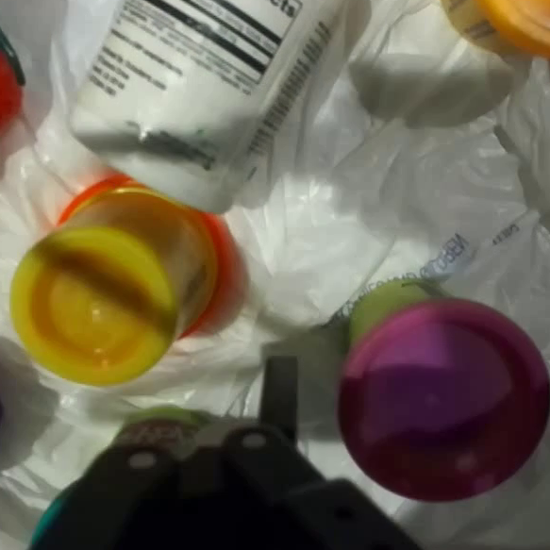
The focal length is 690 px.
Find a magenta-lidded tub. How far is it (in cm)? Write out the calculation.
Position in the image: (444, 396)
Edge pixels: (357, 463), (527, 336)
Apparent size = √((527 - 357)² + (463 - 336)²) = 212 px
Real size ≈ 5.1 cm
Distance = focal length × real size / apparent size = 690 × 5.1 / 212 = 16.6 cm
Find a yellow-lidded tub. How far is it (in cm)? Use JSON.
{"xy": [94, 305], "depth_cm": 15.5}
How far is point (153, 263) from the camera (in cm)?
15.3
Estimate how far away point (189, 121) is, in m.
0.153
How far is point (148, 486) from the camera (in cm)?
10.7
